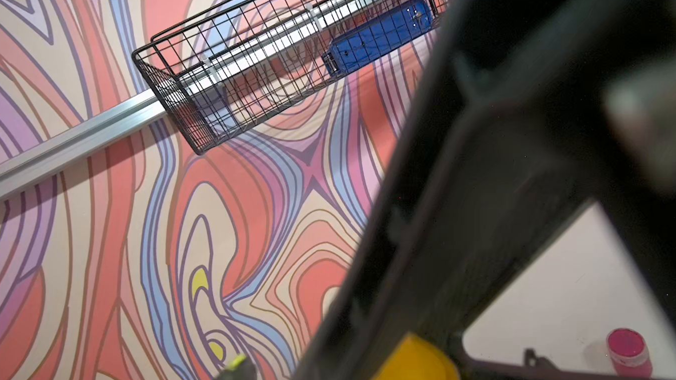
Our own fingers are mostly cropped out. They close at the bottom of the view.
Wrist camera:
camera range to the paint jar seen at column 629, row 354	32.0 centimeters
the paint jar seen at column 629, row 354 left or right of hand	right
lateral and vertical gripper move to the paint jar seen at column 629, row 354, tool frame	23.2 centimeters right, then 19.3 centimeters down
